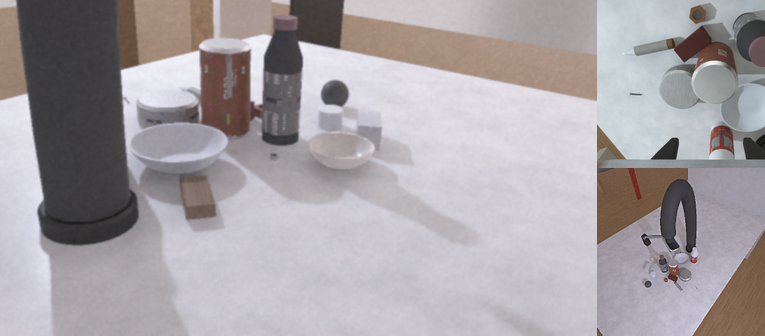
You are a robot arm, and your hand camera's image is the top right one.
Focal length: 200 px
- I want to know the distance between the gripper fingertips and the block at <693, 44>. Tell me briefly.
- It's 21.7 cm.
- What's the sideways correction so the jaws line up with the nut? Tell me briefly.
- That's 3.1 cm left.
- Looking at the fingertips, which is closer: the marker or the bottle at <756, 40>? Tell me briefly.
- Looks like the bottle.
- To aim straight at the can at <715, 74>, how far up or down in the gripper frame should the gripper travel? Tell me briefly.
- That's 2.1 cm up, gripper frame.
